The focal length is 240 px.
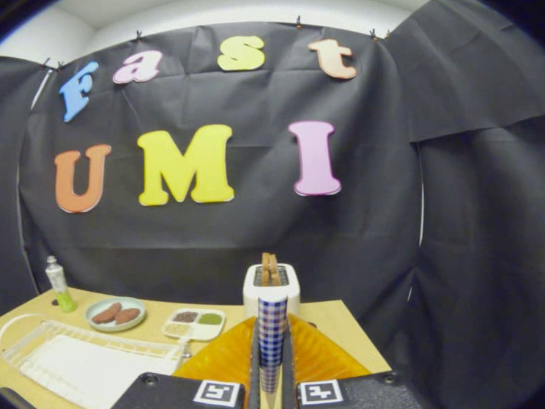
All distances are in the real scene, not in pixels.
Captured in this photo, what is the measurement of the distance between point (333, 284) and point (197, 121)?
2.748ft

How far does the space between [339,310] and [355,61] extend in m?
1.13

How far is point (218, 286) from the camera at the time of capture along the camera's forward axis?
76.5 cm

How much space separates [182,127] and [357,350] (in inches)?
36.74

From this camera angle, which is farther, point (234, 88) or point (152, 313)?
point (234, 88)

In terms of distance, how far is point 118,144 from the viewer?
0.74 meters

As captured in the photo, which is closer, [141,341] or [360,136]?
[141,341]

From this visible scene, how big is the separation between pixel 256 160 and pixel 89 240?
747mm

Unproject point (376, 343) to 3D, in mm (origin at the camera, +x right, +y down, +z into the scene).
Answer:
(477, 703, 804)

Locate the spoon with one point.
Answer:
(271, 337)

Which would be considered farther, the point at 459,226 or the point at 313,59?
the point at 313,59

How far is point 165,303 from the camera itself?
65.8 cm

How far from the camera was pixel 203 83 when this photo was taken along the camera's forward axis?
30.21 inches

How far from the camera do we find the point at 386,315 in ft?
2.63

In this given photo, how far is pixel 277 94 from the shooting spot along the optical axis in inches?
31.39

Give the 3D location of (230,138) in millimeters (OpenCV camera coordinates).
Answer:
(-146, -265, 789)

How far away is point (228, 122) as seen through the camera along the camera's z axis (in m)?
0.79

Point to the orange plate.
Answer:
(317, 355)

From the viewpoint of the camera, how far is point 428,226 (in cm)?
74.9
